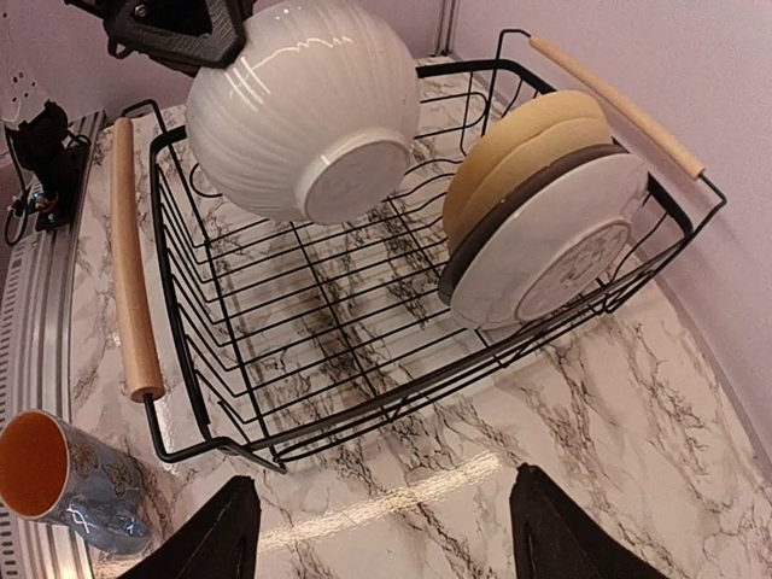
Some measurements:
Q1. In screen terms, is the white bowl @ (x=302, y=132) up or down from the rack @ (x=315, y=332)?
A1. up

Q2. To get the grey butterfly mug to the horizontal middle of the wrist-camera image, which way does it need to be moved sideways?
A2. right

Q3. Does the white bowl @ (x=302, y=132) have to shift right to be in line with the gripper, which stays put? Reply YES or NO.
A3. YES.

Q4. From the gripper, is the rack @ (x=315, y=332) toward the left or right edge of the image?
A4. left

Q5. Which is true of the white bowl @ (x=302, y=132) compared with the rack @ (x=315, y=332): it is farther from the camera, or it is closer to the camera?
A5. closer

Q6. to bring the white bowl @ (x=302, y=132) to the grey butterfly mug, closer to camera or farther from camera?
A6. farther

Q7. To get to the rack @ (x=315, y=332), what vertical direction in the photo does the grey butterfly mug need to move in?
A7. up

